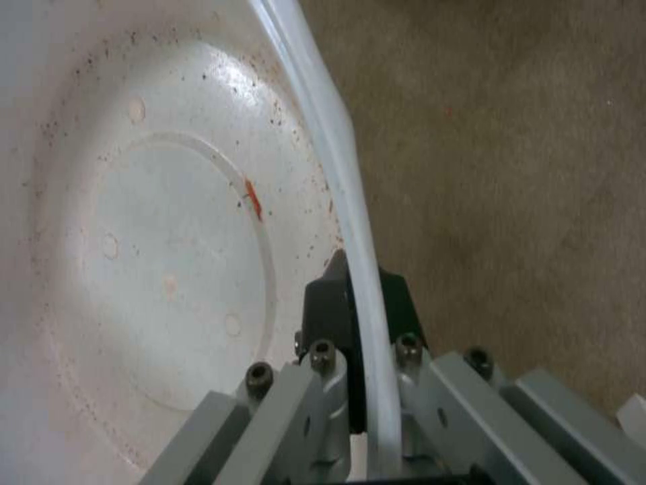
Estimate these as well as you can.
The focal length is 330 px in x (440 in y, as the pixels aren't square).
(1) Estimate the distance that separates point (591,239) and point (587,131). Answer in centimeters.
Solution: About 14.1 cm, straight-line.
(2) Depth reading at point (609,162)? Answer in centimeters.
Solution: 55.7 cm, roughly.
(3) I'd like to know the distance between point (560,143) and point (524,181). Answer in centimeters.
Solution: roughly 7.3 cm
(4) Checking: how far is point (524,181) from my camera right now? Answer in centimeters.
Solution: I'd say 60.0 cm.
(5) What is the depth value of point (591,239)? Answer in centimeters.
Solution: Around 57.7 cm.
